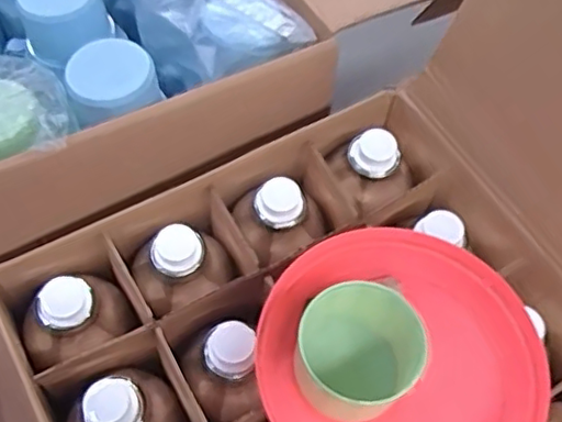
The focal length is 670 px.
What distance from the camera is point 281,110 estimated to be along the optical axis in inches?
28.93

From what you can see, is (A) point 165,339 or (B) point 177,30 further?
(B) point 177,30

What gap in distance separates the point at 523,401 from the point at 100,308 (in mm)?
384

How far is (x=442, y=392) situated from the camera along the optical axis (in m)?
0.567

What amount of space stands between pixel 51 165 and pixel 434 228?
1.200ft

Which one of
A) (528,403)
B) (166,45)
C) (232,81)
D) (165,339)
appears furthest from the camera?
(166,45)

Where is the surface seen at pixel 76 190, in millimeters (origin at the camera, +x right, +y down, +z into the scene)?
(-200, -20, 652)

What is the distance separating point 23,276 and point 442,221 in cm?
39.9

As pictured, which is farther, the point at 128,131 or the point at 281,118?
the point at 281,118

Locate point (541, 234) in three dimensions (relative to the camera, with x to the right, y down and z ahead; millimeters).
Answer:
(241, 22, 631)

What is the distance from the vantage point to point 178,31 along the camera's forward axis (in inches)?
28.92

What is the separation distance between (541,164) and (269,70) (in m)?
0.281

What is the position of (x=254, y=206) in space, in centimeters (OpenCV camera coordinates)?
(-2.7, -0.5, 67.9)

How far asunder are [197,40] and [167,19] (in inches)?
1.53

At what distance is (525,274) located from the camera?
2.106ft

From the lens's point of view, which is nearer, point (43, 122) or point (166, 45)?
point (43, 122)

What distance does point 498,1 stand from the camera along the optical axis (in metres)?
0.644

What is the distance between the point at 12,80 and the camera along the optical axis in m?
0.674

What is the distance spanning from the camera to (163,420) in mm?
603

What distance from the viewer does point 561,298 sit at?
0.640 meters

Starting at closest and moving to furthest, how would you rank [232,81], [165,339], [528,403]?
1. [528,403]
2. [165,339]
3. [232,81]

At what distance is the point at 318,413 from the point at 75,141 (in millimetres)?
330

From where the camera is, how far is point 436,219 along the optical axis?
0.646 meters
